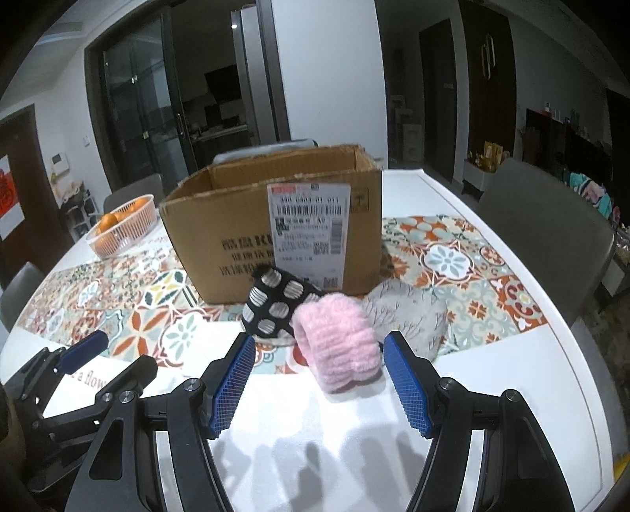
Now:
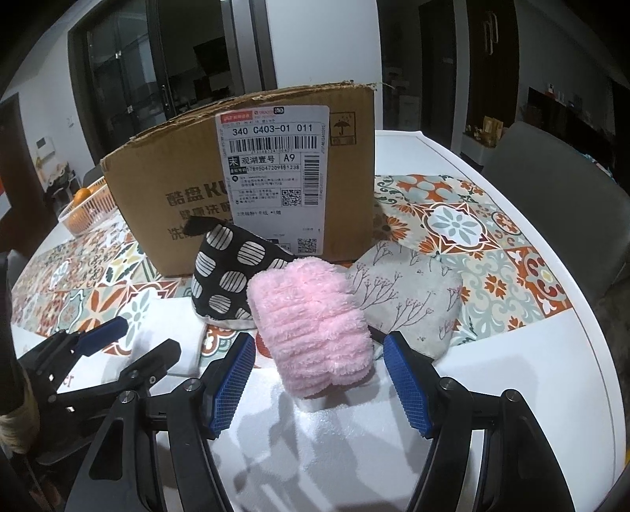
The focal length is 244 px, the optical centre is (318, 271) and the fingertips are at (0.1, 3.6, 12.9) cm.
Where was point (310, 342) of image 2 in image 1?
[340, 348]
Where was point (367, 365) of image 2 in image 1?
[377, 364]
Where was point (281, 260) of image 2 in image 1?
[314, 294]
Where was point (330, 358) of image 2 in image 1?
[352, 360]
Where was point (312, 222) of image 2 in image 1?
[335, 266]
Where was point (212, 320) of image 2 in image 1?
[258, 338]
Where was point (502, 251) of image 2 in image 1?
[485, 281]
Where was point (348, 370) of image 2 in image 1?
[364, 368]
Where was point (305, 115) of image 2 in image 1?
[333, 191]
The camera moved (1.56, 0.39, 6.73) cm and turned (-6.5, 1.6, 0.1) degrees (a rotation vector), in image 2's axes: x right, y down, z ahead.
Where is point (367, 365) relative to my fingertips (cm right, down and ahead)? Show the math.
In image 1: (377, 364)
Lens distortion: too large to triangulate
Depth ≈ 11.6 cm
Right of the camera ≈ 2.5 cm
Down from the camera ≈ 4.8 cm
Offset = (right, down, depth) - fingertips = (2.5, 4.8, 11.6) - (0.1, 3.6, 12.9) = (2.4, 1.2, -1.3) cm
If I closed now, would that point be between the fingertips? maybe
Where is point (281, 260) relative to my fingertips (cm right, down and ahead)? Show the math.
In image 1: (314, 294)
Lens distortion: small
Corrected for the turn = (314, 294) rotated by (6.5, -1.6, -0.1) degrees = (307, 266)
Disparity in x = 307 - 281 = 26 px
Pixels from centre = 307 - 318 = -11 px
Depth = (focal length × move right - pixels from centre × move ahead) / disparity = (244 × 1.56 - (-11) × 6.73) / 26 = (380.64 - (-74.03)) / 26 = 454.67 / 26 = 17.5 cm
Right of the camera = (x - centre x) × depth / focal length = (281 - 318) × 17.5 / 244 = -2.7 cm
Down from the camera = (y - centre y) × depth / focal length = (260 - 271) × 17.5 / 244 = -0.8 cm
Offset = (right, down, depth) - fingertips = (-2.7, -0.8, 17.5) - (0.1, 3.6, 12.9) = (-2.8, -4.4, 4.6) cm
If I closed now, would that point be between the fingertips? no
